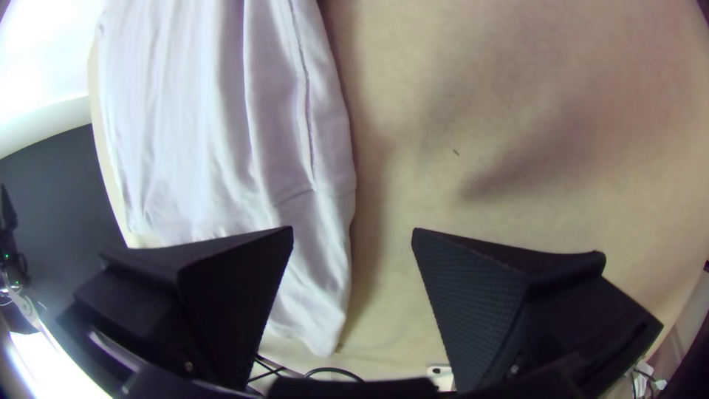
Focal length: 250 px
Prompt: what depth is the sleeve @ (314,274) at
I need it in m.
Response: Around 0.160 metres.

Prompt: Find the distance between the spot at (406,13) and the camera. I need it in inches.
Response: Around 4.0 inches.

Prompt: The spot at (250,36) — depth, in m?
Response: The camera is 0.136 metres from the spot at (250,36).

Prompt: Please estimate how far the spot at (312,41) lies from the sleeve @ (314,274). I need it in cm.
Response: About 14.5 centimetres.

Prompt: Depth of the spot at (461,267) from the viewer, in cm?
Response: 7.1 centimetres, roughly.

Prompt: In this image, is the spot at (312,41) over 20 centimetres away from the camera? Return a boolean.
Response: False

